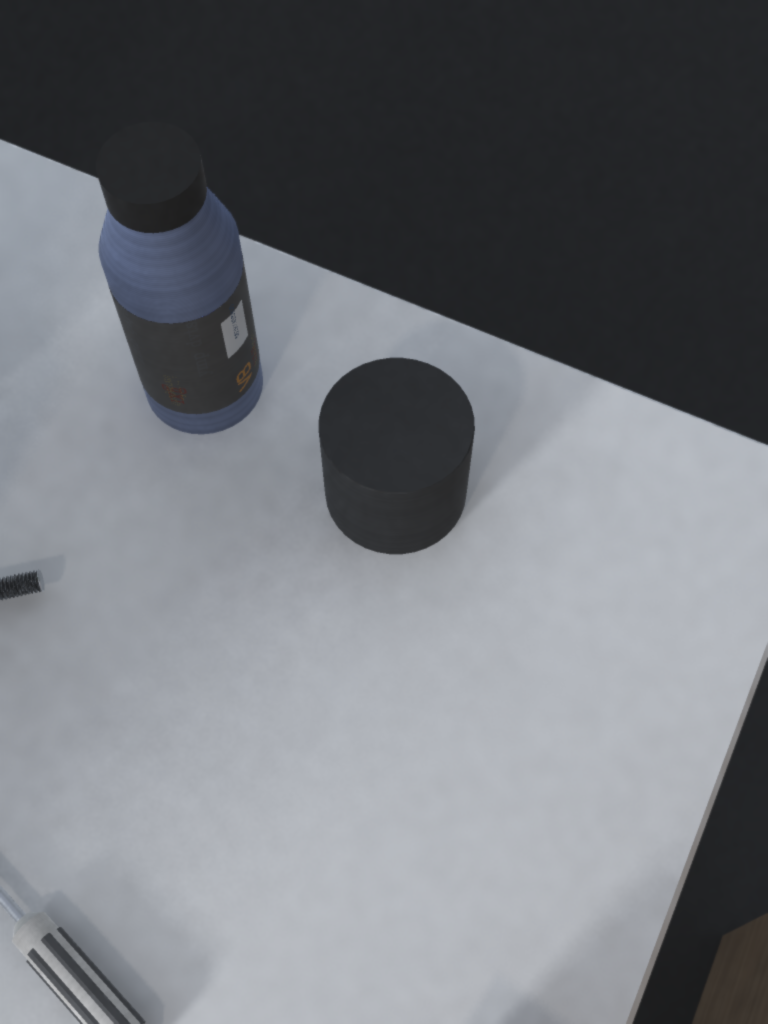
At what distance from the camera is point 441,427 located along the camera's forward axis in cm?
40.5

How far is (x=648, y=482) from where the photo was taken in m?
0.451

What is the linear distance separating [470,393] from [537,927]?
0.624 feet

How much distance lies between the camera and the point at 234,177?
1565 millimetres

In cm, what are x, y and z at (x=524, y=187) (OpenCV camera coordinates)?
(17.4, -40.2, 155.8)

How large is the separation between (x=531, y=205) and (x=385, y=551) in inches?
46.81

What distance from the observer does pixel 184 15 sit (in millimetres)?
1683

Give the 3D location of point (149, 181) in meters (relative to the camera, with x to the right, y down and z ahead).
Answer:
(-0.066, -0.094, 0.357)

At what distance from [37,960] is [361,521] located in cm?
16.8

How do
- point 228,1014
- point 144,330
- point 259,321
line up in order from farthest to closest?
point 259,321 → point 144,330 → point 228,1014

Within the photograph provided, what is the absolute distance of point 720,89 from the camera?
1.625 m

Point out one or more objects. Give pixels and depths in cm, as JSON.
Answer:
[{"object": "bottle", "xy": [177, 280], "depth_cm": 37.9}]

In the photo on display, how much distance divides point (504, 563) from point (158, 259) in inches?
6.18

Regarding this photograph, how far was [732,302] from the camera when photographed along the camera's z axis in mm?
1484

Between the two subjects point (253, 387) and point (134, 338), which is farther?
point (253, 387)

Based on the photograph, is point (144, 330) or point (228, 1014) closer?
point (228, 1014)

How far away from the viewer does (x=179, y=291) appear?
15.04 inches

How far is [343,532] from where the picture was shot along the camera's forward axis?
441 millimetres
